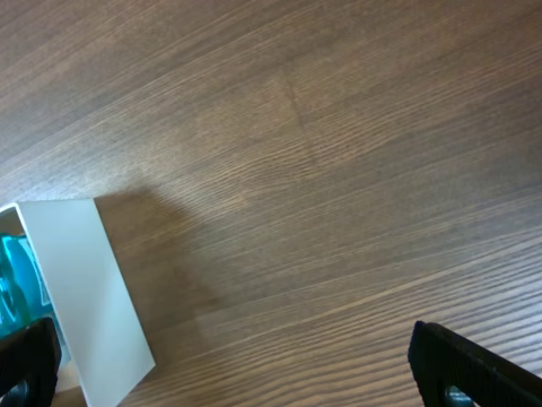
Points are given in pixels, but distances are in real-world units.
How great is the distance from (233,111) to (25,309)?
0.782ft

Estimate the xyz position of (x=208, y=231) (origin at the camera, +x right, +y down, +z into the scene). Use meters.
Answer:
(-0.062, 0.027, 0.355)

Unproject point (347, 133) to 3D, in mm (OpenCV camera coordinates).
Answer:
(67, -62, 334)

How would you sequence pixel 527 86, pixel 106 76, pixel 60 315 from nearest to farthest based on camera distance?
pixel 60 315, pixel 527 86, pixel 106 76

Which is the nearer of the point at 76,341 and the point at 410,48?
the point at 76,341

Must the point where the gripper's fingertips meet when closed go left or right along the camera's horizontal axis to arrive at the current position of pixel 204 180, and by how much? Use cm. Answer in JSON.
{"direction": "left", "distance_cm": 5.7}

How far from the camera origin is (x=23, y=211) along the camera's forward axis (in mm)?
272

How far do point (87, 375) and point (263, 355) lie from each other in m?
0.157

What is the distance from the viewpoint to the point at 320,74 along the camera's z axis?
0.335 m

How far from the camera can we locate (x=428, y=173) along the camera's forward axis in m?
0.326

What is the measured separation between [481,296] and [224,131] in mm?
270

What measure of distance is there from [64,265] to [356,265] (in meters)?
0.252

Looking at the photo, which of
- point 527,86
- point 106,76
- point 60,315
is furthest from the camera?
point 106,76

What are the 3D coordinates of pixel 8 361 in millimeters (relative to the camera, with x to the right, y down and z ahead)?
(-53, 32, 69)

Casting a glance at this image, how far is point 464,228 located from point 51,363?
32.3 cm

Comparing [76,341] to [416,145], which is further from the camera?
[416,145]

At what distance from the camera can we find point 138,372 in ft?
1.100

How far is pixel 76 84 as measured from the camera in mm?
368

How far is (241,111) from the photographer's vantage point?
0.346m

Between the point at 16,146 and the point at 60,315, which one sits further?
the point at 16,146

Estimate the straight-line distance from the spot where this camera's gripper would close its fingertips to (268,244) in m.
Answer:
0.253

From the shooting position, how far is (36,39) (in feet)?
1.224

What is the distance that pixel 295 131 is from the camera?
1.114ft

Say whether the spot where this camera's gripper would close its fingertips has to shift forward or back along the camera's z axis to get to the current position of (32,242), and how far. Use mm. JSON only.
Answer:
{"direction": "forward", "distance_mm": 174}

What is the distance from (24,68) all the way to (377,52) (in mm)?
366

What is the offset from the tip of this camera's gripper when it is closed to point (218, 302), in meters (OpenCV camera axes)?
(-0.045, 0.062, 0.262)

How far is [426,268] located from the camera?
0.329 meters
